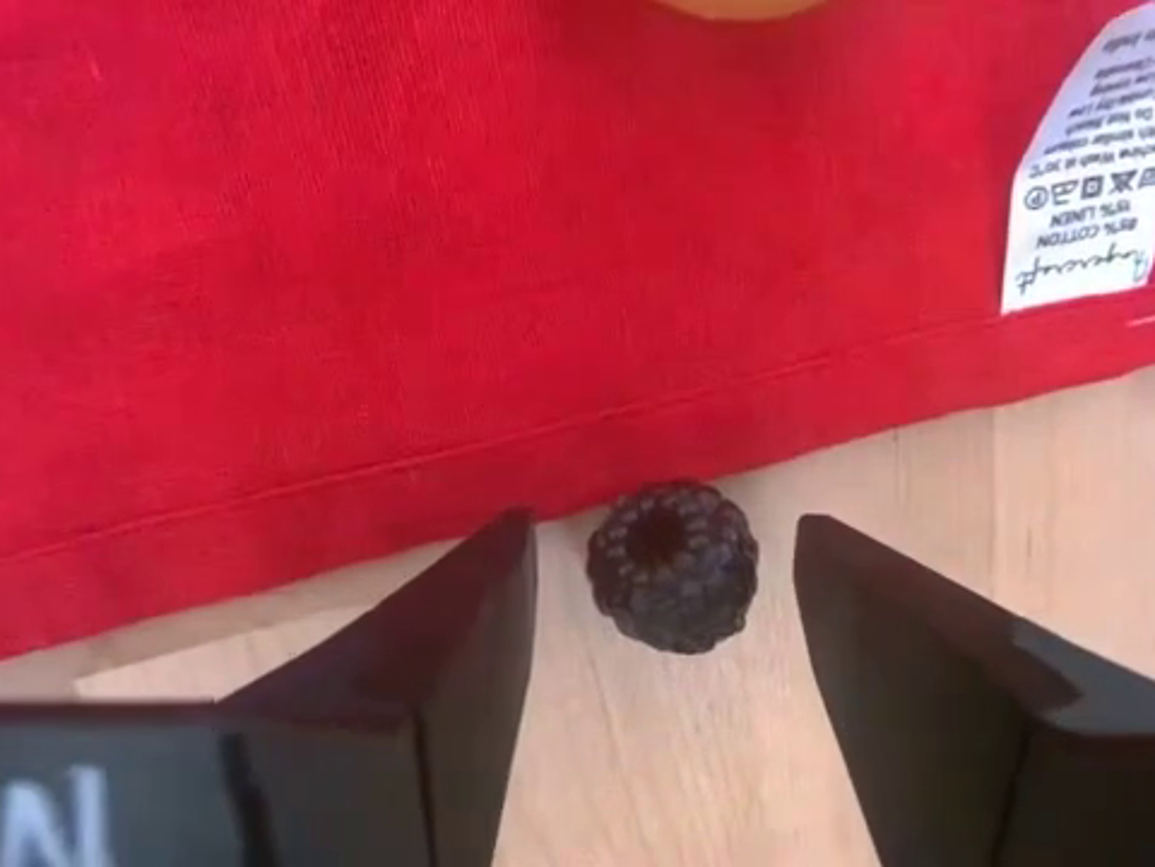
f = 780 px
- What width must the gripper clear to close on the small dark blackberry? No need to be exact. Use a full sentence.
- The span of the small dark blackberry from edge to edge is 22 millimeters.
- Tell me how far it is between the small dark blackberry seen at (672, 545) and the white care label seen at (1093, 177). No need to be exact. Use a full sentence.
- Measured in 3D, the distance from the small dark blackberry seen at (672, 545) to the white care label seen at (1093, 177) is 79 millimeters.
- distance camera the small dark blackberry
No need to be exact. Use a full sentence.
- The small dark blackberry lies at roughly 102 millimeters from the camera.
